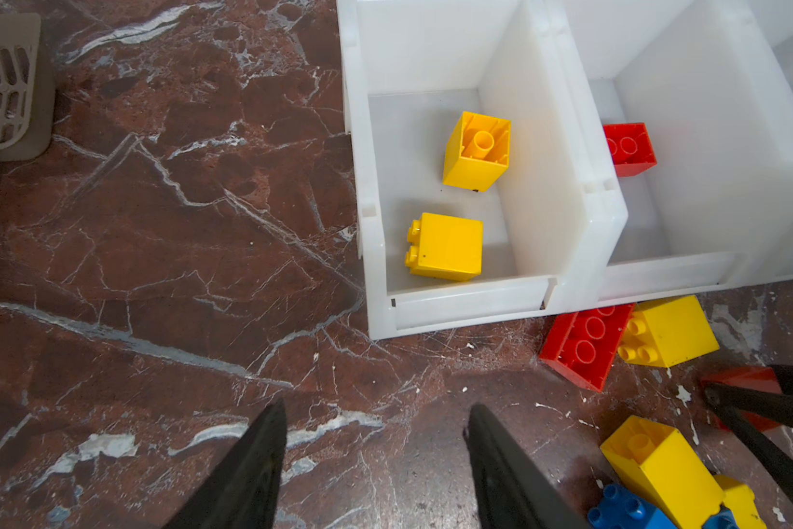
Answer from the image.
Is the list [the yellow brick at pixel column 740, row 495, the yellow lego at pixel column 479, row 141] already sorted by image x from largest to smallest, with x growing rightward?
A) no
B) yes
B) yes
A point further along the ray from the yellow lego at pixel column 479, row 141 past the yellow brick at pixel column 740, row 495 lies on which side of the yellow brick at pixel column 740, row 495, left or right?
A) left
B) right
B) right
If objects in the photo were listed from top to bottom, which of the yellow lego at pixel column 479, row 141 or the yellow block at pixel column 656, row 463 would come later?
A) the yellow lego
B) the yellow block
B) the yellow block
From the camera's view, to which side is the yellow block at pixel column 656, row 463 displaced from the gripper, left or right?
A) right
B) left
A) right
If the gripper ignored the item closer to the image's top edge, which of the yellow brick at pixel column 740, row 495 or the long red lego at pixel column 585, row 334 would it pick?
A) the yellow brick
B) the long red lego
A) the yellow brick
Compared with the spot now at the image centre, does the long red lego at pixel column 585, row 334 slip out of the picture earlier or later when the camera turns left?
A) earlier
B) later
A) earlier
